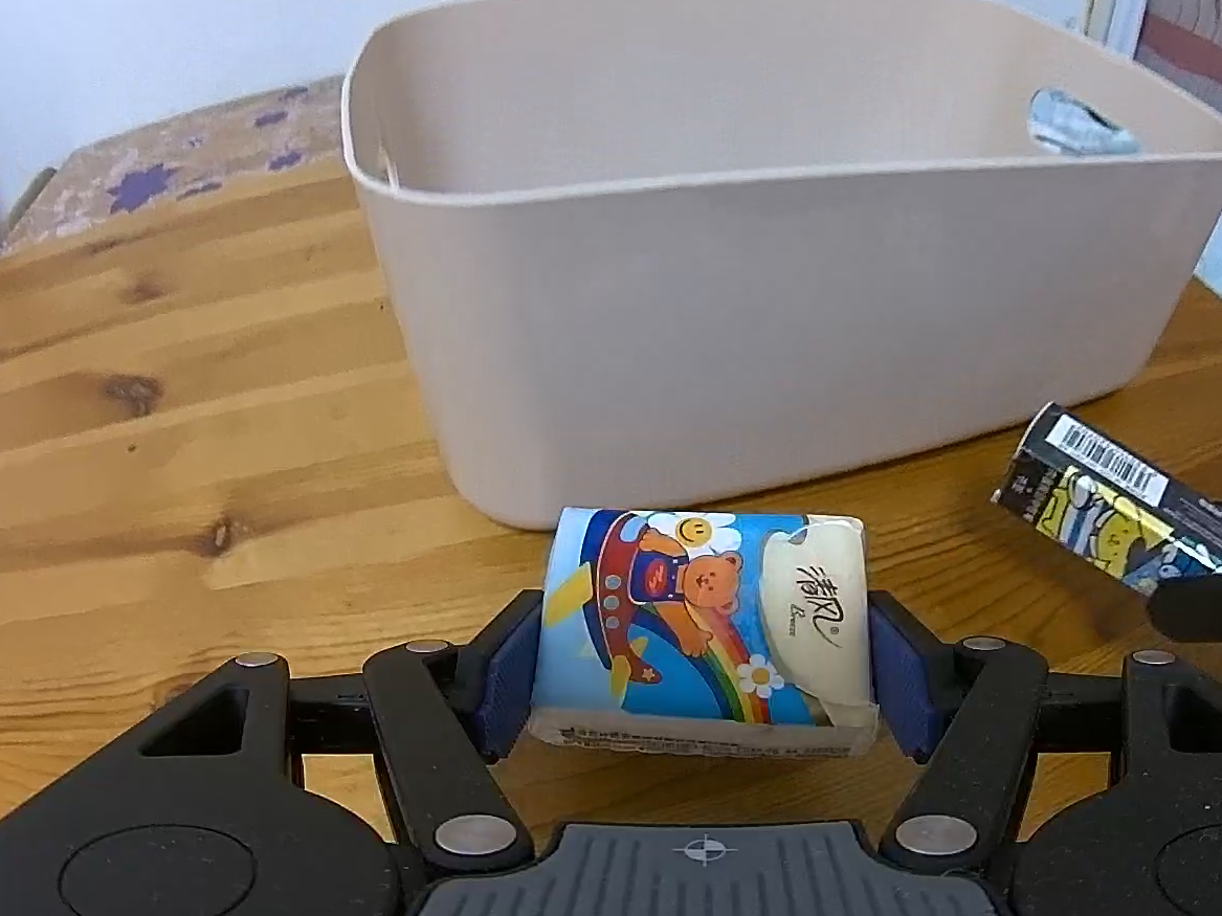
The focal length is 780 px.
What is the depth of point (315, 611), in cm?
20.7
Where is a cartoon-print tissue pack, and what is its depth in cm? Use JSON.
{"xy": [688, 630], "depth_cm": 13.5}
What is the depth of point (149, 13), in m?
0.459
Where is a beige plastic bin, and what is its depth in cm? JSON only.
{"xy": [700, 243], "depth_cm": 16.1}
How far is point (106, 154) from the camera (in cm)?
47.6
